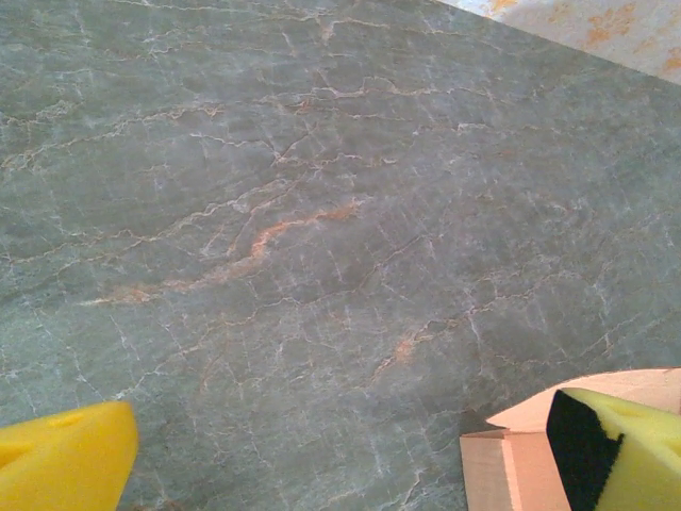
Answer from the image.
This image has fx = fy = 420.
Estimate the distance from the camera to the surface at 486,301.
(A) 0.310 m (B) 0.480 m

(A) 0.310 m

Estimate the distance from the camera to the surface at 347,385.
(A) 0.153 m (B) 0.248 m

(B) 0.248 m

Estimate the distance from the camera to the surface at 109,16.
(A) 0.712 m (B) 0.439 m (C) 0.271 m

(C) 0.271 m

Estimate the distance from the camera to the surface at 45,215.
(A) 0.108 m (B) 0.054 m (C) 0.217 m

(C) 0.217 m

